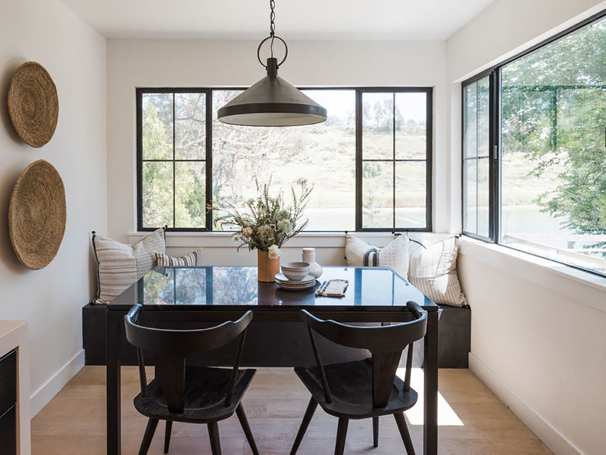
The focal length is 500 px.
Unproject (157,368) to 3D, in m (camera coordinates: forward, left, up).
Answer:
(1.99, 0.58, -0.56)

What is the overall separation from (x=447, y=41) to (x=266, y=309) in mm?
3001

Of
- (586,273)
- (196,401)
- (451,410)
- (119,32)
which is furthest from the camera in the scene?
(119,32)

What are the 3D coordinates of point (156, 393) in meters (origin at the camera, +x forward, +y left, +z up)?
(2.07, 0.60, -0.69)

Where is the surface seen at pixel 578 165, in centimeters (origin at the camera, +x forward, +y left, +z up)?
(251, -139, 31)

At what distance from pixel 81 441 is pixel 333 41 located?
3.34 meters

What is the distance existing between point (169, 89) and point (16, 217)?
1.92 meters

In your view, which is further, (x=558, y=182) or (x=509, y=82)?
(x=509, y=82)

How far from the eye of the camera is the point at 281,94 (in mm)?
2323

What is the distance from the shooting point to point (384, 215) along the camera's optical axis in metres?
4.26

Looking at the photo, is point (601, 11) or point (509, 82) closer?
point (601, 11)

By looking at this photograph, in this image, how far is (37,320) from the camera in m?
3.02

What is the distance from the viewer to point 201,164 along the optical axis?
420 cm

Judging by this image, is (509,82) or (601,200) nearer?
(601,200)

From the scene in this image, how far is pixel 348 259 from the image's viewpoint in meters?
4.07

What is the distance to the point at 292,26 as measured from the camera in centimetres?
375

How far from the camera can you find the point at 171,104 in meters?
4.18

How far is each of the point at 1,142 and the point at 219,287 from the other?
4.49 ft

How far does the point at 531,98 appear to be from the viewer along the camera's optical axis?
296cm

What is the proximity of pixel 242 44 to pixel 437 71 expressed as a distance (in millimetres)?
1615

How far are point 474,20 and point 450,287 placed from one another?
1943 millimetres

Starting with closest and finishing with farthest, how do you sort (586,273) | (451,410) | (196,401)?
(196,401) < (586,273) < (451,410)

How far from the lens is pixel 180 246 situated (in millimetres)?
4174
